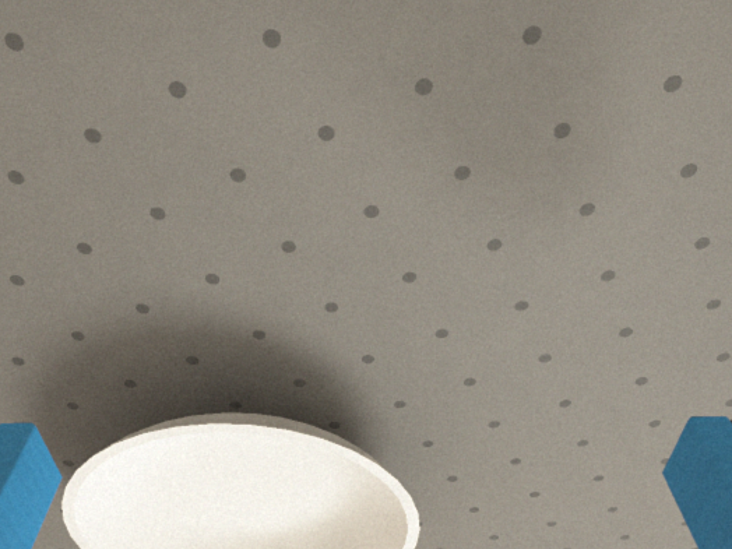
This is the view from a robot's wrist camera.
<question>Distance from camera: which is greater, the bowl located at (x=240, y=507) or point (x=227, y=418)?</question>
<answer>bowl located at (x=240, y=507)</answer>
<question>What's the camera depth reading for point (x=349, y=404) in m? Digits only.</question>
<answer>0.155</answer>
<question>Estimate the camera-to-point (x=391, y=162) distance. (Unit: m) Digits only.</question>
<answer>0.111</answer>
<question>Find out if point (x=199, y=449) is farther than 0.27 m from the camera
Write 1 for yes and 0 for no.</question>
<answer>0</answer>
